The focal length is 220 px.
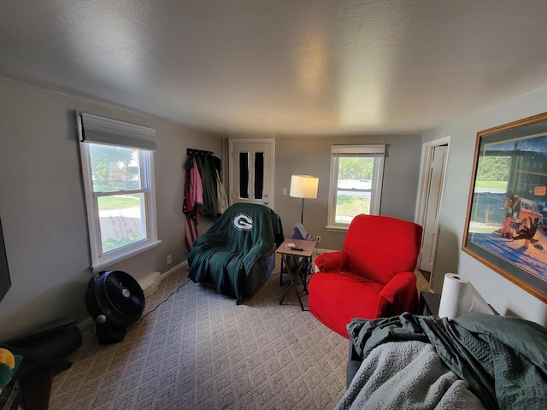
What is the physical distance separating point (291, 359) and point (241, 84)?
2121 mm

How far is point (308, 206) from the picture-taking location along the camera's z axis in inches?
158

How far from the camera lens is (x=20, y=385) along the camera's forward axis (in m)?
1.36

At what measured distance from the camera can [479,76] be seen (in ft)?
4.21

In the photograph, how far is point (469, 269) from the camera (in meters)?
1.95

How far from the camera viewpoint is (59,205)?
1833 mm

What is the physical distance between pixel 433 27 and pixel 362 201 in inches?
123

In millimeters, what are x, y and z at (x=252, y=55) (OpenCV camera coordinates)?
(-106, -756, 1117)

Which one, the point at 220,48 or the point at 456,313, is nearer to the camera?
the point at 220,48

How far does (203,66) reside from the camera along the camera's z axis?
48.9 inches

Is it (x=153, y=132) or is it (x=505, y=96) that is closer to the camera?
(x=505, y=96)

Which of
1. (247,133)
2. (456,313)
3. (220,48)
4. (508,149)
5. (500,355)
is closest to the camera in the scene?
(500,355)

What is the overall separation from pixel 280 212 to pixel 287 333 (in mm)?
2366

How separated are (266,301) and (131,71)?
2419 millimetres

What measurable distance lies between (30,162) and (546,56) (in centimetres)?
319

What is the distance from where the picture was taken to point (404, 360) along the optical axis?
0.83 meters

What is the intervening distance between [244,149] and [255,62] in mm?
3009

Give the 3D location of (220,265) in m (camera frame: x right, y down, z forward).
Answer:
(-0.62, 0.70, 2.56)

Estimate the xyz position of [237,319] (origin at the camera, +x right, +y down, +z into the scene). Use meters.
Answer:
(-0.37, 1.16, 2.24)

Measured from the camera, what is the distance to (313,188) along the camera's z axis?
9.71ft

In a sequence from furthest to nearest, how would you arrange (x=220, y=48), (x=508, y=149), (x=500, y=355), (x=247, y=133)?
(x=247, y=133) > (x=508, y=149) > (x=220, y=48) > (x=500, y=355)

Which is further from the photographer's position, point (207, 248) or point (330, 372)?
point (207, 248)

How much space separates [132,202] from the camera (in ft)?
8.39
